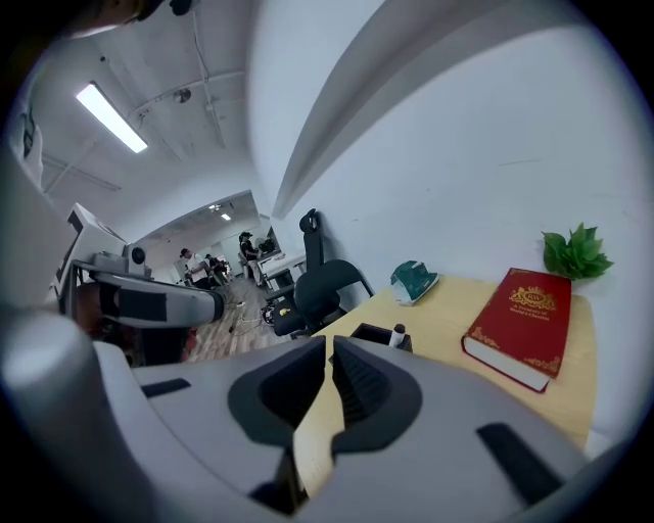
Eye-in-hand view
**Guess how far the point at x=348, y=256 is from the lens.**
Maybe 108.9 centimetres.

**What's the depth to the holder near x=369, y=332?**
I'd say 24.4 centimetres.

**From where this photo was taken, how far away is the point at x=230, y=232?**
It's 471.5 centimetres away.

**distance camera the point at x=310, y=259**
About 136.0 centimetres from the camera.

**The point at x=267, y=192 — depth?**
Looks like 225.5 centimetres.

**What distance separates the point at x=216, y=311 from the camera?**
Depth: 10.1 centimetres.

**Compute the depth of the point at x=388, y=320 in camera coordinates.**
I'd estimate 40.4 centimetres.

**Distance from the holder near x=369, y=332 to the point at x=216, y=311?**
My estimate is 22.6 centimetres.

